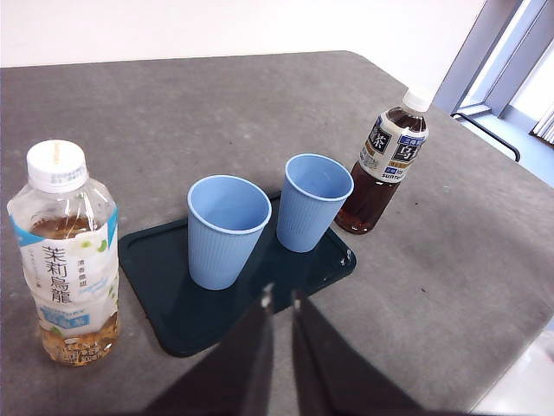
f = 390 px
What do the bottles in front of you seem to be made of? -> They seem to be made of clear plastic.
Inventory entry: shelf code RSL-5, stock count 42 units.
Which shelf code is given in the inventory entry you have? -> The shelf code is RSL-5.
closest to cam between the spot at pixel x=119, y=316 and the spot at pixel x=505, y=298? Answer in JSON. -> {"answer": "spot at pixel x=119, y=316"}
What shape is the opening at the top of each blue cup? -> Round
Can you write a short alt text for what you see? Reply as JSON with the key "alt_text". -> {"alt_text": "Two blue cups on a dark tray, with a bottled drink on either side, on a grey-brown tabletop."}
